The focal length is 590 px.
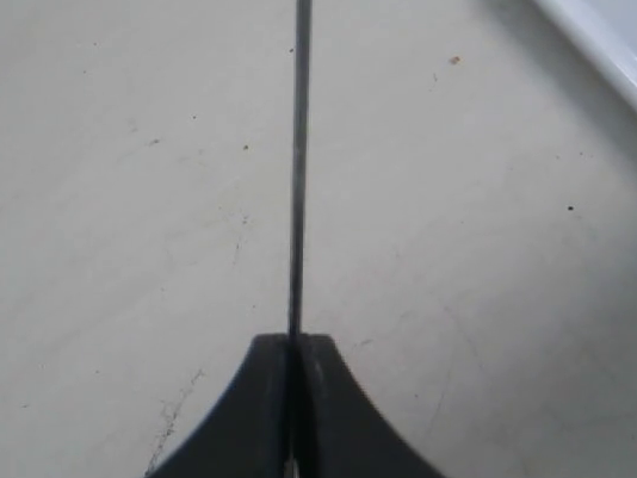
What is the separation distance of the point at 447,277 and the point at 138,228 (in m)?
0.141

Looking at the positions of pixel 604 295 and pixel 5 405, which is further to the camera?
pixel 5 405

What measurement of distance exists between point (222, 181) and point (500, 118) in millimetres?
126

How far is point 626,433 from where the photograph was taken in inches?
9.12

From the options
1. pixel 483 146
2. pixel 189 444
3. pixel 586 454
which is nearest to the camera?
pixel 189 444

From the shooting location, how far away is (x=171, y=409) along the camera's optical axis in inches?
9.98

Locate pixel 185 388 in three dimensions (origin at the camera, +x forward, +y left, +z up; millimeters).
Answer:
(254, 58, -64)

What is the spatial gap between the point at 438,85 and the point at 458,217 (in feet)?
0.200

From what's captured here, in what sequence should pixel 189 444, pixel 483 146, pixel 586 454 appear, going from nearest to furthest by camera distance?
pixel 189 444 < pixel 586 454 < pixel 483 146

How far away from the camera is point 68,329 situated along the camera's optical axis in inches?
10.44

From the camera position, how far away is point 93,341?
26.3cm

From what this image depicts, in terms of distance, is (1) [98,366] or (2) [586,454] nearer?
(2) [586,454]

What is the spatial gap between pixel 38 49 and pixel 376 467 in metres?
0.294

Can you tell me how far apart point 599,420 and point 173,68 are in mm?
239

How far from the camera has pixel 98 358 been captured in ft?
0.857

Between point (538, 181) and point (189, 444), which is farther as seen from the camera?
point (538, 181)

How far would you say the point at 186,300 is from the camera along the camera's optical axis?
0.857 feet

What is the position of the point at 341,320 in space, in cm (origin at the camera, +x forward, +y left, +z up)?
(25.1, -1.0, -3.4)

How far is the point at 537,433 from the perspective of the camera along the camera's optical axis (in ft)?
0.771

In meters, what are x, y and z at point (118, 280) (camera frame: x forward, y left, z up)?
(0.266, 0.092, -0.019)

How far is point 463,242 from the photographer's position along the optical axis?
25.1cm

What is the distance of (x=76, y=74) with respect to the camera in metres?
0.288
